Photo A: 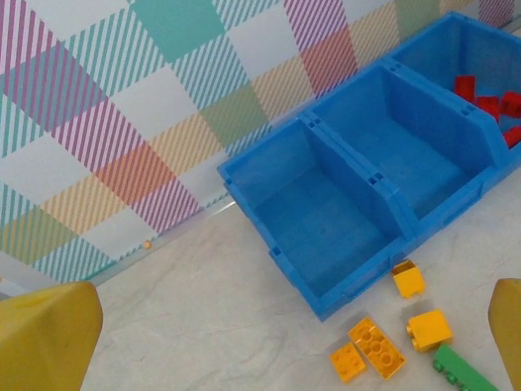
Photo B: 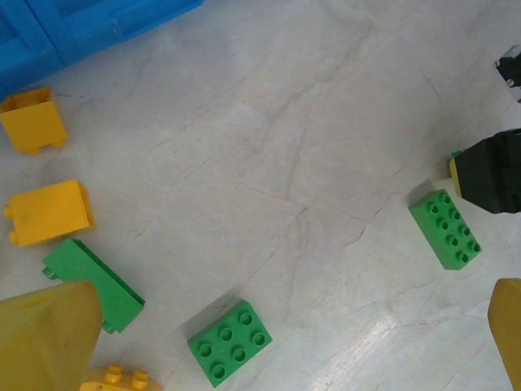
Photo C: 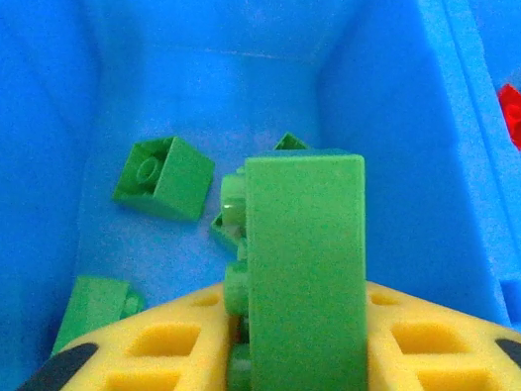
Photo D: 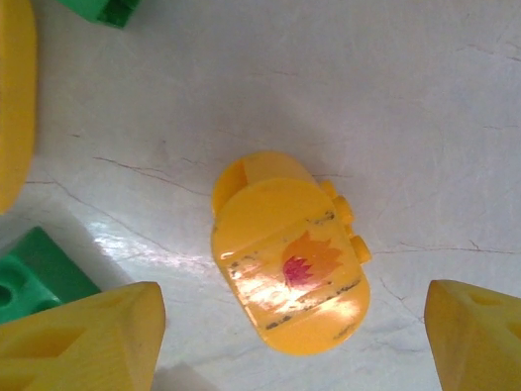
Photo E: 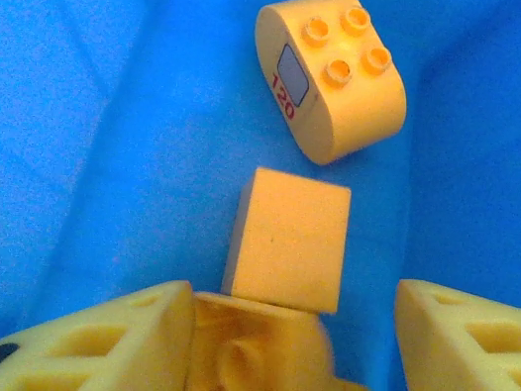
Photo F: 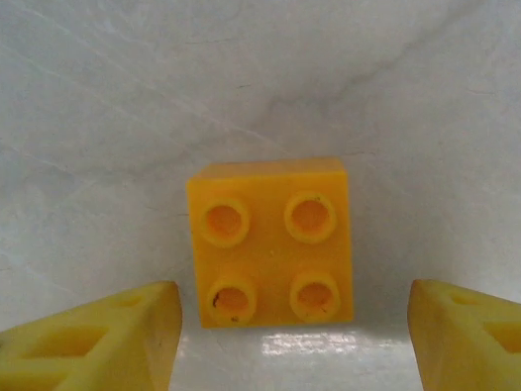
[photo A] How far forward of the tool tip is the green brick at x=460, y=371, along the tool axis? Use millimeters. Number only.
188
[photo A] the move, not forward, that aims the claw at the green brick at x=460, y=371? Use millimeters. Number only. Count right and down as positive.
[173, 300]
